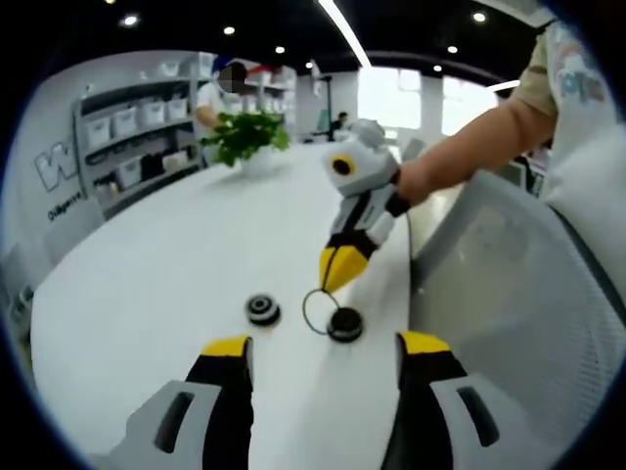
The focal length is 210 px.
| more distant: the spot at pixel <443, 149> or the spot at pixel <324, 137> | spot at pixel <324, 137> |
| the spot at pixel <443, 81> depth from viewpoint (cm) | 317.8 |
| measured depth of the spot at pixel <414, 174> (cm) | 25.5 |
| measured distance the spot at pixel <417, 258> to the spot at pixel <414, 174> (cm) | 14.9 |
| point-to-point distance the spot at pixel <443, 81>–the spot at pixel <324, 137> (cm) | 415.0 |
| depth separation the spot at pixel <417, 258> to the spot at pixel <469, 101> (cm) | 282.7 |
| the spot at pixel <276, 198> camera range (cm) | 59.0 |
